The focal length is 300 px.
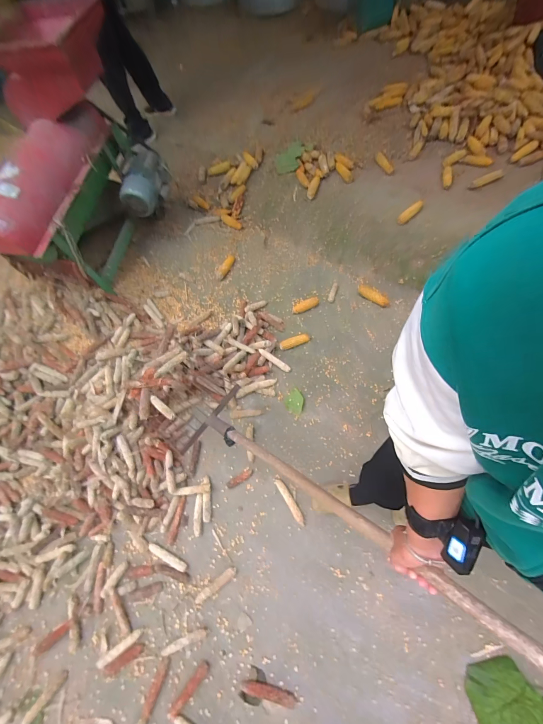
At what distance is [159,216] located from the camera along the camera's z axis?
175.9 cm

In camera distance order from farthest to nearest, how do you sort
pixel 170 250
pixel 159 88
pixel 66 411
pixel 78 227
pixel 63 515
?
pixel 159 88 > pixel 170 250 > pixel 78 227 > pixel 66 411 > pixel 63 515

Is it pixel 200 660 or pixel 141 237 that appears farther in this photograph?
pixel 141 237

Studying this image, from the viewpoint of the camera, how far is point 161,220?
69.33 inches

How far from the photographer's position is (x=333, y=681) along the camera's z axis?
0.915 m

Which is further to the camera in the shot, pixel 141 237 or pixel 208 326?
pixel 141 237

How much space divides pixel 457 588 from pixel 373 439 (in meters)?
0.781

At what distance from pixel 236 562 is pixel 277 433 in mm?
487

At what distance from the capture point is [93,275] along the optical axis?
136.8cm

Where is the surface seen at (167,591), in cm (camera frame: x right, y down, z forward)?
(-37.4, 82.1, 105.9)

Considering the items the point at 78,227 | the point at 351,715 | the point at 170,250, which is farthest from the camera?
the point at 170,250

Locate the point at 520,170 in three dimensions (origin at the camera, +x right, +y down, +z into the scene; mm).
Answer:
(1264, -971, 1500)

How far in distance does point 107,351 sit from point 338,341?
108.4cm

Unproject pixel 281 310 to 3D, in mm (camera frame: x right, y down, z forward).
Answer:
(52, -262, 1498)

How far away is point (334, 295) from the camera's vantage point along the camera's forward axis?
1.503 m

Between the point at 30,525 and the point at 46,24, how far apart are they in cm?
187.5

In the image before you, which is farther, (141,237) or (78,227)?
(141,237)

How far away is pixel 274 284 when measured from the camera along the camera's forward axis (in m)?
1.570

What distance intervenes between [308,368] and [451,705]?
3.811 ft

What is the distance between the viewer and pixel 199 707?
0.916 m

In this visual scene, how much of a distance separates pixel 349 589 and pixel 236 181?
2.102 meters

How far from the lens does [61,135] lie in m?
1.216

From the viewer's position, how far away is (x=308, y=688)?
91.5 centimetres
